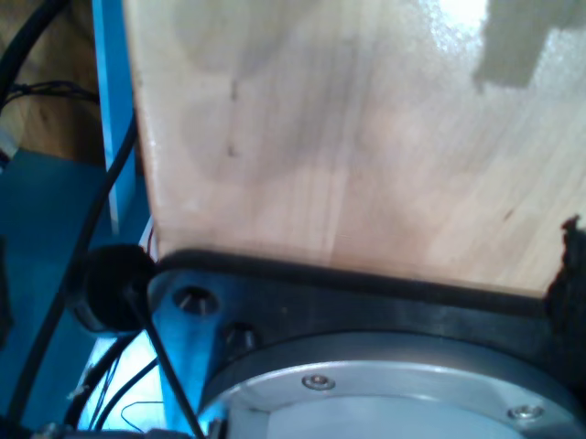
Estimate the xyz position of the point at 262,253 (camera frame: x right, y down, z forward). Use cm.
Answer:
(-0.7, 0.8, 13.7)

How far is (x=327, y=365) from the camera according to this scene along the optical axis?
137mm

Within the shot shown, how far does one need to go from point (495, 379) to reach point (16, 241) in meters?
1.334

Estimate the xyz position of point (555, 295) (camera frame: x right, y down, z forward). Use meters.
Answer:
(0.064, 0.018, 0.136)

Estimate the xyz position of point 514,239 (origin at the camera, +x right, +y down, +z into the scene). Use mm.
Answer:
(50, 4, 125)

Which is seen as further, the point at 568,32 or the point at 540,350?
the point at 540,350

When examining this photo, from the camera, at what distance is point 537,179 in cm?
11.4

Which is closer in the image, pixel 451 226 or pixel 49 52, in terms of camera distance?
pixel 451 226

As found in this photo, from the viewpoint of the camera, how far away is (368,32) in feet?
0.315

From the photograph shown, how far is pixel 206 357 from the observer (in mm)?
160

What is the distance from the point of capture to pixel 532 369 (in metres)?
0.140

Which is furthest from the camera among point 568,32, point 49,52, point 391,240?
point 49,52

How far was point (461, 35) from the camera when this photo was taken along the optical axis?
0.311 ft

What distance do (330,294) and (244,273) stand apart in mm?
21

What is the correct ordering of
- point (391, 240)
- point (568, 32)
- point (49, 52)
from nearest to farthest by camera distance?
point (568, 32), point (391, 240), point (49, 52)

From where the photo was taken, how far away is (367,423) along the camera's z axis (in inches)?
5.38

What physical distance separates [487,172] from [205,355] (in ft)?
0.303

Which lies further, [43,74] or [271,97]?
[43,74]

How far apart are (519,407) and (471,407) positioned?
0.044 feet

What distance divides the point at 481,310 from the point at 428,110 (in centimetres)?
5.5

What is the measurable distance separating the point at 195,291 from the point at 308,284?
0.030 meters

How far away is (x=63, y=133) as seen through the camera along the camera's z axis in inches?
51.79

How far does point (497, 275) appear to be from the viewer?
134 mm
